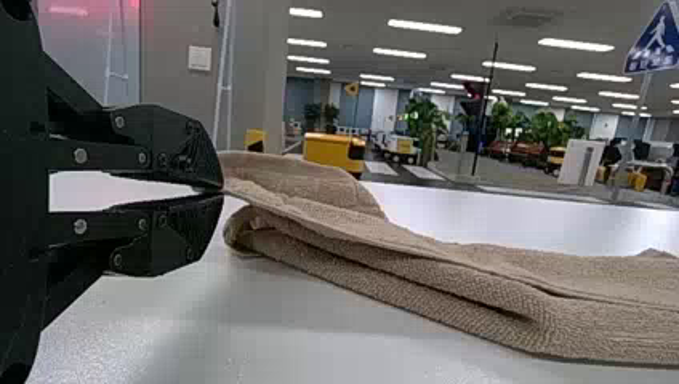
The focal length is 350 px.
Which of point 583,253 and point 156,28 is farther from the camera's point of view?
point 156,28

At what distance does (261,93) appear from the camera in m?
1.970

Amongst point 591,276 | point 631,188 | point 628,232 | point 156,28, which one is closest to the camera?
point 591,276

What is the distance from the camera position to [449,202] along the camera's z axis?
1.738 feet

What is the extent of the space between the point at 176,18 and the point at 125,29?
0.987ft

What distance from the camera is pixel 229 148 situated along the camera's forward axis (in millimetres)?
1945

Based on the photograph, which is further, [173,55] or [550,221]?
[173,55]

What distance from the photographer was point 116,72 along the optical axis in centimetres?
188.3

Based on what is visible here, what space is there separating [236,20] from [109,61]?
2.172 feet

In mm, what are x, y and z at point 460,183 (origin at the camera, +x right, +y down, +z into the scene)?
(2284, -139, 6561)

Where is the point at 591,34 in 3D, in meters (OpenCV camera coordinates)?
(3.920, -2.434, 5.339)

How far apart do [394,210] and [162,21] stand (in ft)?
6.572

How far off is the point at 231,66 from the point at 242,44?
5.86 inches

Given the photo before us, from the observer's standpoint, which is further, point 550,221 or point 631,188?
point 631,188

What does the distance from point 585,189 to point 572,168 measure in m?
0.458

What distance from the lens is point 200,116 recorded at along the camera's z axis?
1974mm

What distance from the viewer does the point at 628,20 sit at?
4.660m

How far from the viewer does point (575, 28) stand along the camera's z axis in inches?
203.52

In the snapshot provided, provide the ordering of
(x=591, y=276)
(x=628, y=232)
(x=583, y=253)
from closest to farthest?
(x=591, y=276)
(x=583, y=253)
(x=628, y=232)

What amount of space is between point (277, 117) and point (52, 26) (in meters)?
1.335

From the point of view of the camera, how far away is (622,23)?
480.4 centimetres

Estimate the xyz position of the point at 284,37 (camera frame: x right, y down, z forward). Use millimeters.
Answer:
(-393, -1085, 2447)

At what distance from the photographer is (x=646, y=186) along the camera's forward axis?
7.141 metres
